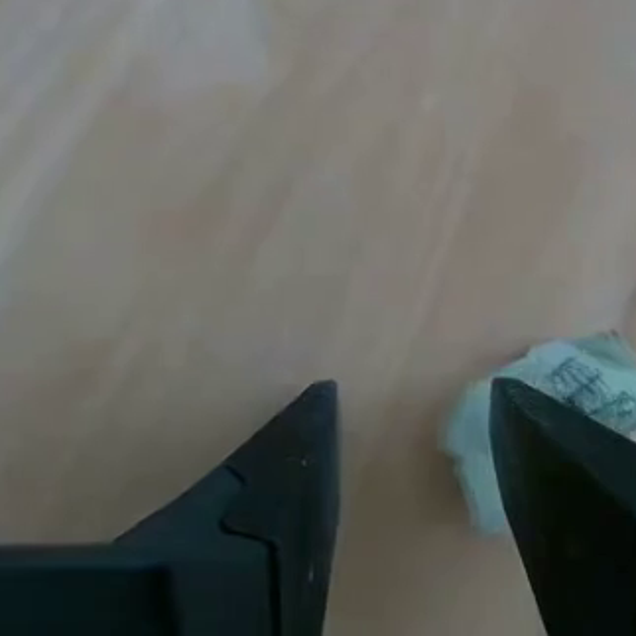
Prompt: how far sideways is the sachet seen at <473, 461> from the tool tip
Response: right 1.2 centimeters

